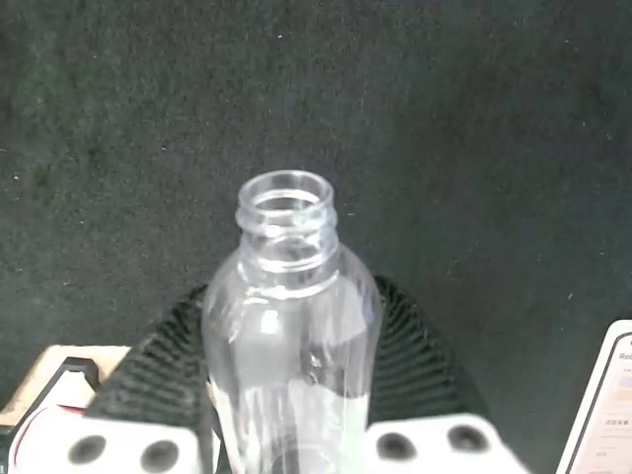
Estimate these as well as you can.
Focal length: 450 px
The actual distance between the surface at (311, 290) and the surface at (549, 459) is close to twenty-six centimetres.
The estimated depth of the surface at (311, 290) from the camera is eleven centimetres.
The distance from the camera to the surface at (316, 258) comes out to eleven centimetres.
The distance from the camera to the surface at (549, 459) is twenty-eight centimetres.
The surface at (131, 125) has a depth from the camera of twenty centimetres.
